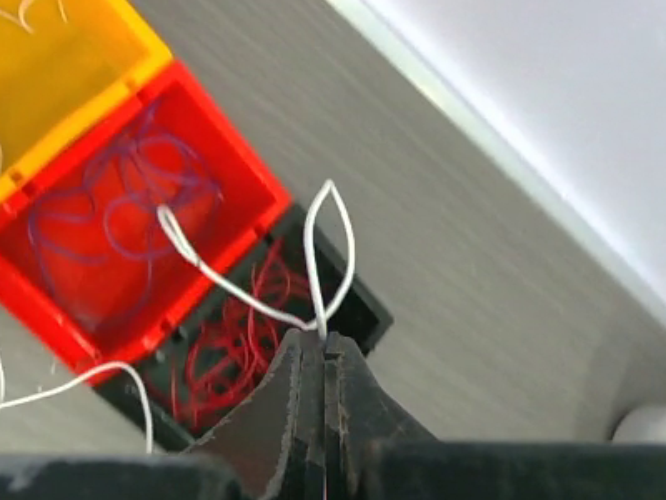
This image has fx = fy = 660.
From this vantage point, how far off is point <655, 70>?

around 51.2 cm

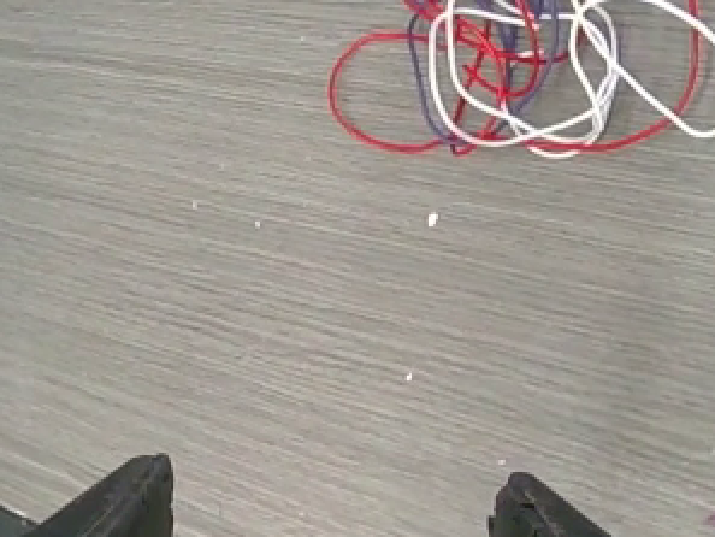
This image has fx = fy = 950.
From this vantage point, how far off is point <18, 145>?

around 47.4 cm

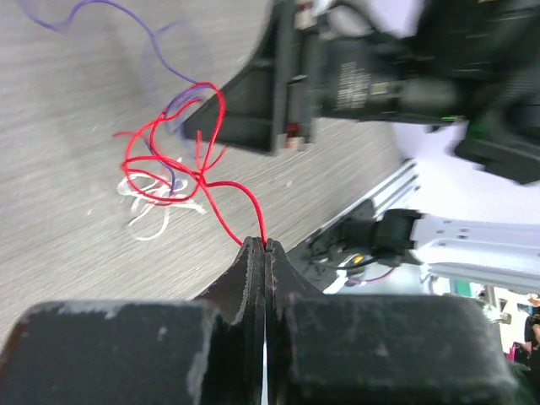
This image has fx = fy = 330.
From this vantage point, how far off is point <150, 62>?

around 36.9 cm

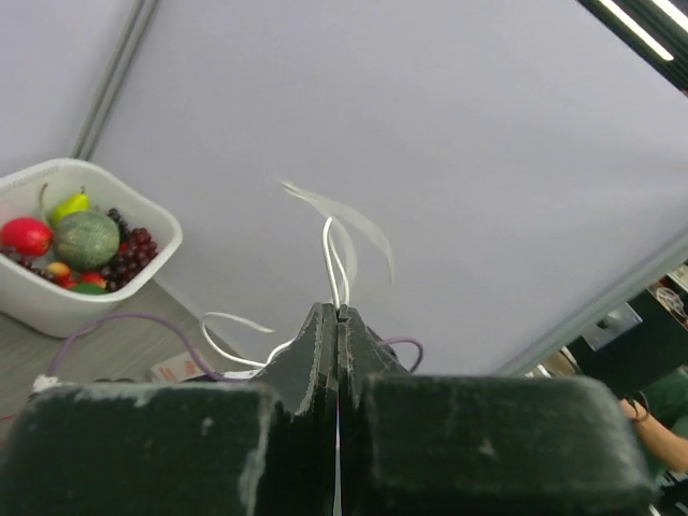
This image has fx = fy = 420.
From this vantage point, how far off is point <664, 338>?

around 74.8 cm

